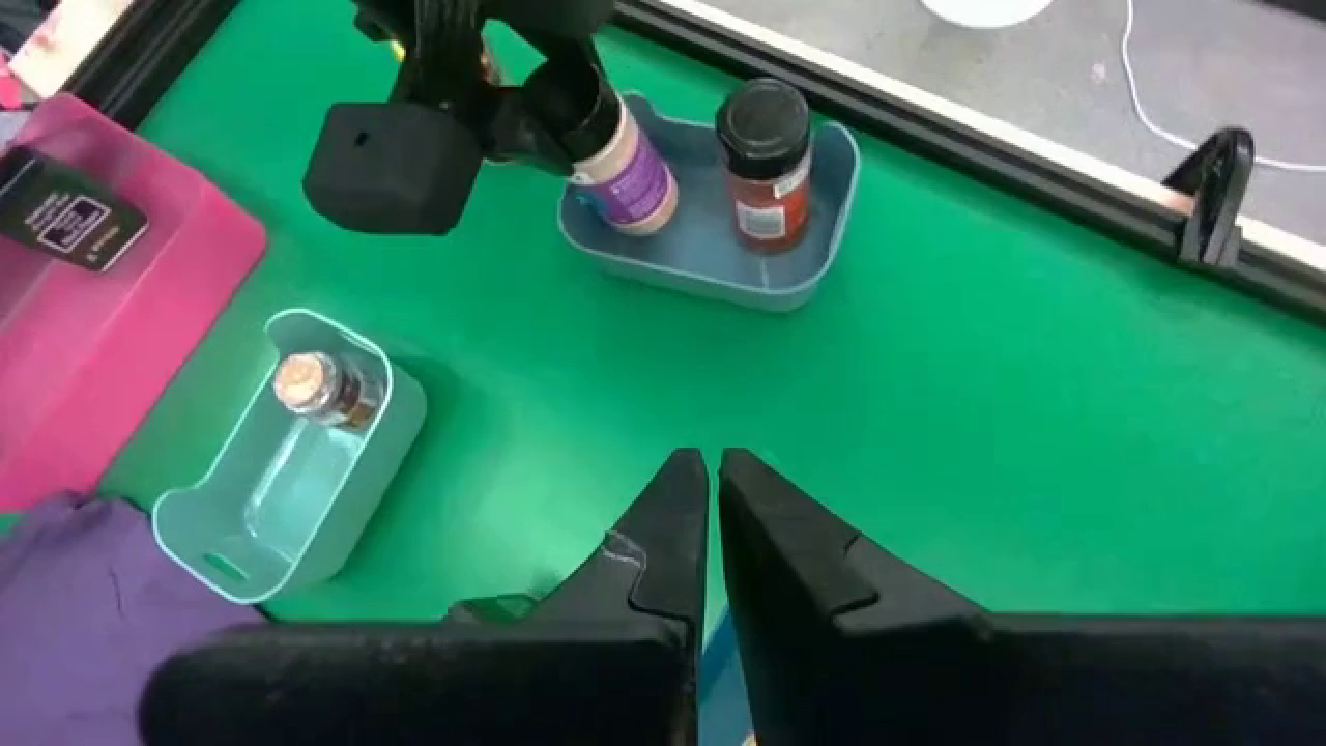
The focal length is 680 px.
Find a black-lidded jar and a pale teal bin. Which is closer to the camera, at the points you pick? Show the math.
Black-lidded jar: at (761, 125), depth ~ 31.5 cm
Pale teal bin: at (260, 529), depth ~ 42.6 cm
Comparison: 31.5 < 42.6
Closer: black-lidded jar
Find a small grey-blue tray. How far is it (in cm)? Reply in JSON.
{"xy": [693, 247], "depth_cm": 42.0}
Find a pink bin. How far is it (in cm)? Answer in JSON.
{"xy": [104, 330], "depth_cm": 41.6}
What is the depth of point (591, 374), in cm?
41.5
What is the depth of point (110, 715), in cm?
41.3
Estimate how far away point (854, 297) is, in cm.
39.5
